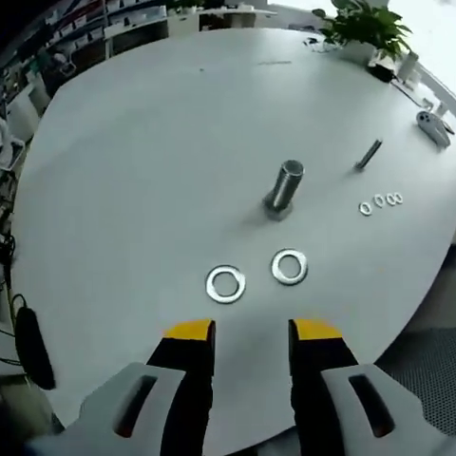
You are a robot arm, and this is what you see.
Quick one: is the washer at 221,270 under 8 cm wide?
(a) No
(b) Yes
b
